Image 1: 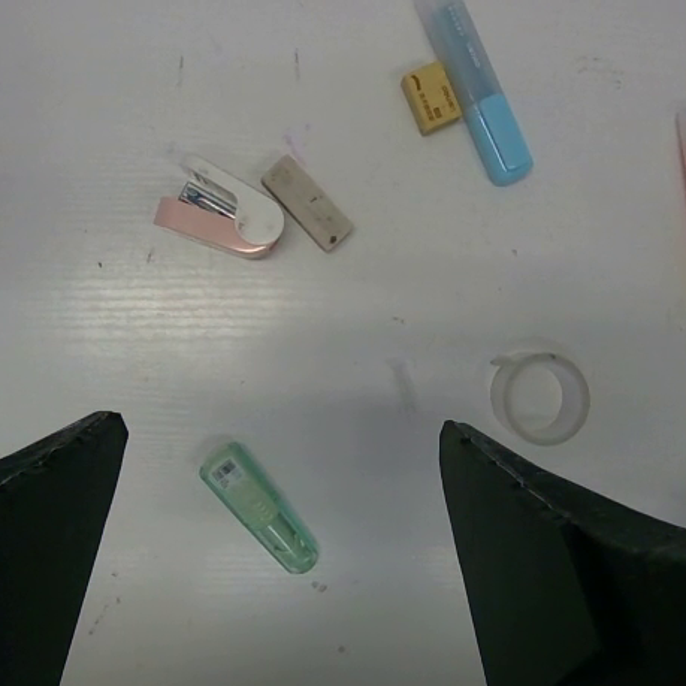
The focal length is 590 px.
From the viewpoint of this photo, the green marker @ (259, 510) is thirty-two centimetres away.
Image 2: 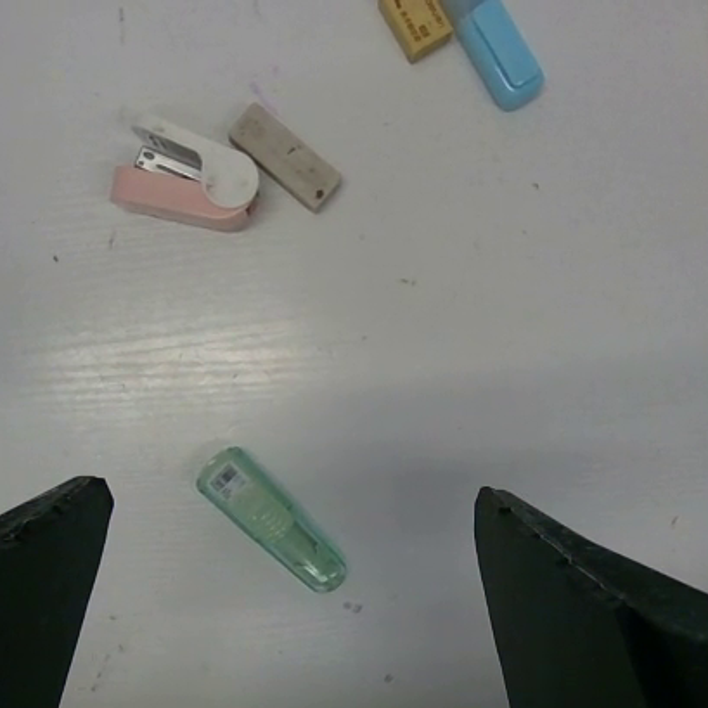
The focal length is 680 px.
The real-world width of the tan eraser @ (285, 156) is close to two centimetres.
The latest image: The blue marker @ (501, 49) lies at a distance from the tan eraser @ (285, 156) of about eleven centimetres.
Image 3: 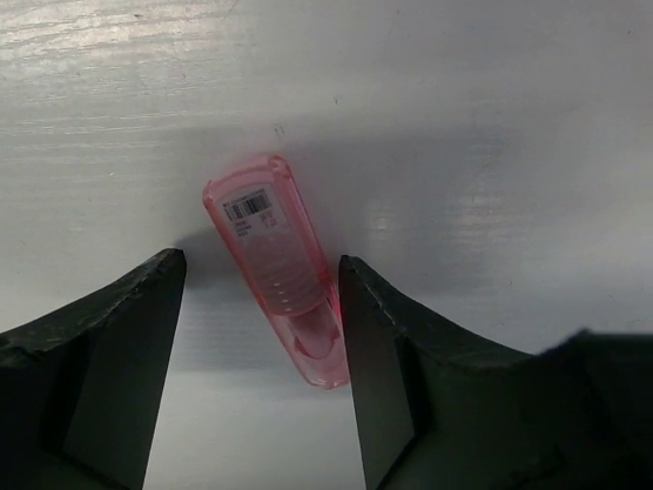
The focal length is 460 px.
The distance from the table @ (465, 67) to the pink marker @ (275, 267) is eight centimetres.
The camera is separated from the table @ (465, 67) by thirteen centimetres.
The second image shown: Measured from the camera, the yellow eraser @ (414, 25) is thirty-one centimetres away.
